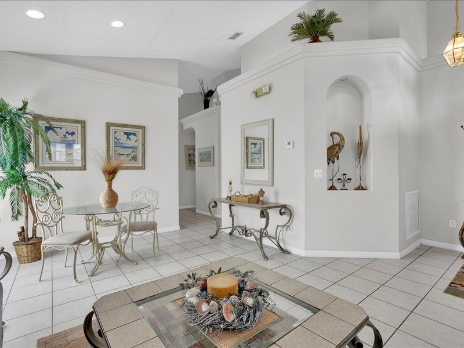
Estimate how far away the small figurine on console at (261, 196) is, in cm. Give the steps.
Edge pixels: (261, 187), (260, 204)
Actual span: about 26.1 cm
Span in pixels = sqrt((261 - 260)^2 + (204 - 187)^2) = 17 px
Focal length: about 250 px
Depth = focal length * actual span / span in pixels = 250 * 26.1 / 17 = 383.8 cm
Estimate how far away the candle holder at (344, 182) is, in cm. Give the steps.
Edge pixels: (344, 173), (344, 190)
Actual span: about 25.9 cm
Span in pixels = 190 - 173 = 17 px
Depth = focal length * actual span / span in pixels = 250 * 25.9 / 17 = 380.9 cm
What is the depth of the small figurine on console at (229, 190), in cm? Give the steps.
Edge pixels: (231, 179), (228, 199)
Actual span: about 37.3 cm
Span in pixels = sqrt((231 - 228)^2 + (199 - 179)^2) = 20 px
Depth = focal length * actual span / span in pixels = 250 * 37.3 / 20 = 466.2 cm
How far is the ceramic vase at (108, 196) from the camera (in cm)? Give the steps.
Edge pixels: (108, 181), (108, 208)
Actual span: about 35.5 cm
Span in pixels = 208 - 181 = 27 px
Depth = focal length * actual span / span in pixels = 250 * 35.5 / 27 = 328.7 cm
